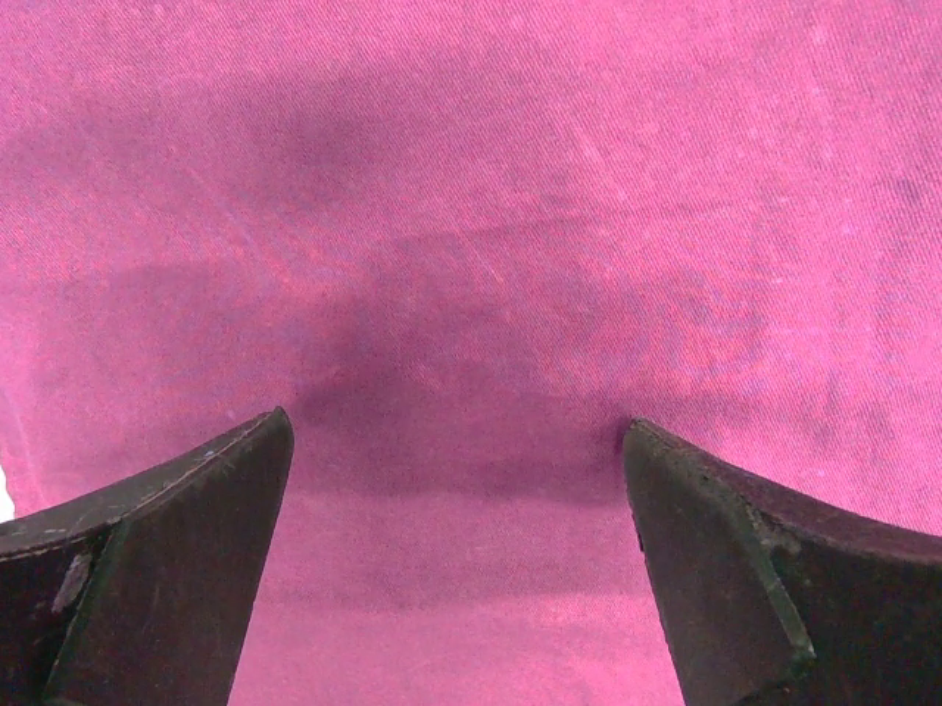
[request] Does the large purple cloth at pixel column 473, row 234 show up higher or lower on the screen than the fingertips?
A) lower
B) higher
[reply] B
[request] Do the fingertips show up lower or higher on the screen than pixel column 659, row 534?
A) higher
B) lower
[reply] A
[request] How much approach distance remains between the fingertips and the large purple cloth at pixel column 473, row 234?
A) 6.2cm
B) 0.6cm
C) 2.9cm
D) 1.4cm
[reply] C
